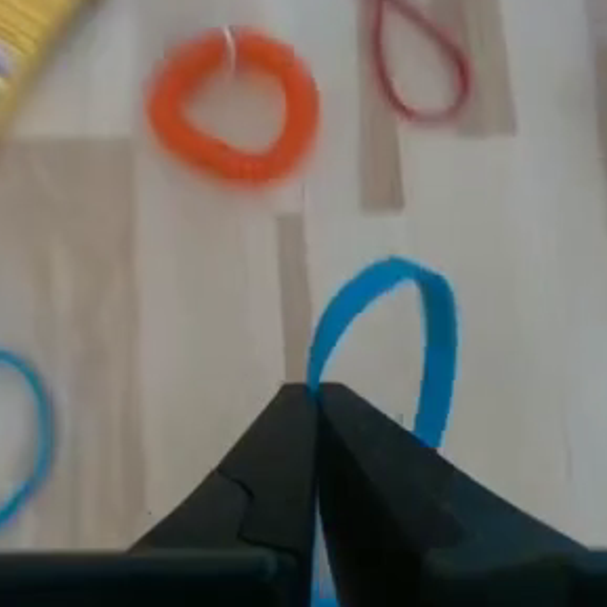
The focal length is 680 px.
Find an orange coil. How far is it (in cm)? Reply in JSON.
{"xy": [198, 59], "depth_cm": 22.3}
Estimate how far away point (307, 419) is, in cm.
8.9
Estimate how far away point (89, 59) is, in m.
0.221
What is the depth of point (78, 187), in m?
0.213
